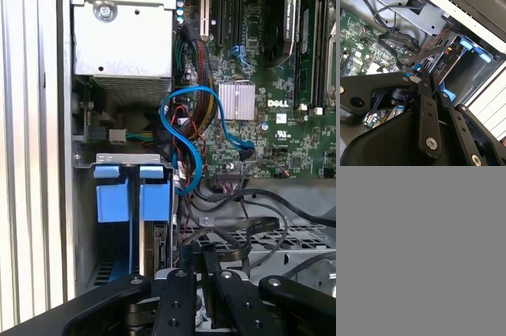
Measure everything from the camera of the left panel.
Q: Say how far the dark grey drive cage @ (80, 231) is from the spot at pixel (82, 83).
A: 11.1 centimeters
Q: depth from camera for the spot at pixel (80, 229)
A: 21.4 centimeters
Q: What's the as-the-crow-flies distance from the disk @ (154, 201) to the spot at pixel (133, 208)?
A: 2.2 centimeters
Q: Let me know the depth of the spot at pixel (288, 216).
A: 35.5 centimeters
Q: Need depth of the disk @ (154, 201) from the camera.
A: 19.7 centimeters
